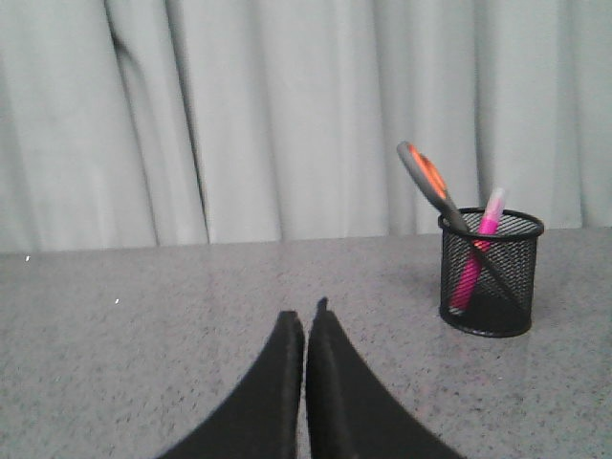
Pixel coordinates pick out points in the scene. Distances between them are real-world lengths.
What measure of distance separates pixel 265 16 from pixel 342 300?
1.250ft

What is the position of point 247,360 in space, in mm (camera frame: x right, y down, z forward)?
(-49, 125, 393)

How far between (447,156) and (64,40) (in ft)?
1.672

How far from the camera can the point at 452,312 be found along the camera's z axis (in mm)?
437

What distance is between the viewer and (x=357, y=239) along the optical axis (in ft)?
2.192

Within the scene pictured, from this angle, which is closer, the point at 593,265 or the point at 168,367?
the point at 168,367

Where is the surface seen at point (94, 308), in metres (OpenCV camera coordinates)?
(-0.221, 0.102, 0.494)

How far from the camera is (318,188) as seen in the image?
2.231 feet

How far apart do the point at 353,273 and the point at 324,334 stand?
1.527 feet

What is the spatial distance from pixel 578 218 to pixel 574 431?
1.516ft

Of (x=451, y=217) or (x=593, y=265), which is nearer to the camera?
(x=451, y=217)

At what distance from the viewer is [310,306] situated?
0.481 meters

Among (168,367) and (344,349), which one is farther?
(168,367)

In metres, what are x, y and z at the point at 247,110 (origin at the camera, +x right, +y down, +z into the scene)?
(-0.078, -0.131, 0.617)

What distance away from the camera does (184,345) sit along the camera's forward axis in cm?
41.9

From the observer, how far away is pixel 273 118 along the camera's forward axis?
656 mm

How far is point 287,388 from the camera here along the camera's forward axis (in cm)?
7.8

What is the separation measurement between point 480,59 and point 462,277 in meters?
0.371

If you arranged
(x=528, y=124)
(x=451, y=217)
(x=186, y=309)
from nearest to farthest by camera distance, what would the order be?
(x=451, y=217) < (x=186, y=309) < (x=528, y=124)

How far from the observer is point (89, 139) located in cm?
60.9

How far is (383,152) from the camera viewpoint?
25.70 inches

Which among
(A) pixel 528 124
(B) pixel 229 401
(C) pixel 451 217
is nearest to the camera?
(B) pixel 229 401

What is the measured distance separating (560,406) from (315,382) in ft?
1.017
